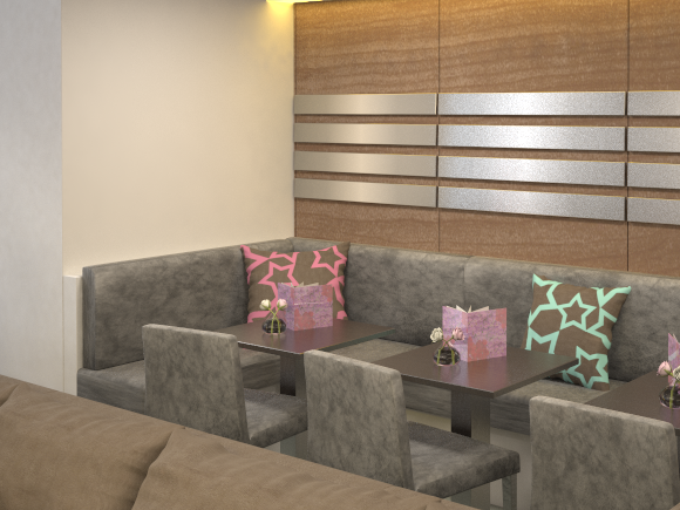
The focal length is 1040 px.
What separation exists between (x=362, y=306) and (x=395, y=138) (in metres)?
0.76

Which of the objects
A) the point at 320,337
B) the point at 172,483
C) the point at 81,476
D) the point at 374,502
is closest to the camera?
the point at 374,502

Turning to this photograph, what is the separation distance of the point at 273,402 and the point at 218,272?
1.04 metres

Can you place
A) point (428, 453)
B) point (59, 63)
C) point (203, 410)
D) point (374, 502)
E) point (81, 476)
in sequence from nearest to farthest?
point (374, 502) < point (81, 476) < point (428, 453) < point (203, 410) < point (59, 63)

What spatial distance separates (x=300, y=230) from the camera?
5.11m

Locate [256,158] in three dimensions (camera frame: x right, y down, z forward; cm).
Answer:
(-39, -45, 490)

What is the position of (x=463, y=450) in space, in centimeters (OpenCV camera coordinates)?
(37, 57, 313)

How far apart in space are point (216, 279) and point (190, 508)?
2.21 metres

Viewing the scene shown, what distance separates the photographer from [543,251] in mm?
4208

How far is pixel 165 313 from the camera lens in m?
4.38

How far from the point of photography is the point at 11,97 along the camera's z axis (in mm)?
4335

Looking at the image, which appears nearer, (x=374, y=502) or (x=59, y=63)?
(x=374, y=502)

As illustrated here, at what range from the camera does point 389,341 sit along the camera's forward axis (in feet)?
14.9

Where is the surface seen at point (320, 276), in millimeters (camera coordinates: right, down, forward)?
(-81, 87, 4541)

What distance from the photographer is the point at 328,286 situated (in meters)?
3.93

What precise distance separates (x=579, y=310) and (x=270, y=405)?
3.82 feet

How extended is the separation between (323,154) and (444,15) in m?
0.94

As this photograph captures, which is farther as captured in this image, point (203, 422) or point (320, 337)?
point (320, 337)

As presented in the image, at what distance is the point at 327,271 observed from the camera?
4.57 m

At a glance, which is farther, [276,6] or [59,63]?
[276,6]

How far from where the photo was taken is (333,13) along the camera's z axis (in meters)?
4.82

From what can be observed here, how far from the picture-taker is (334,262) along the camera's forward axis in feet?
15.1

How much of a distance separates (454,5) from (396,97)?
502 millimetres
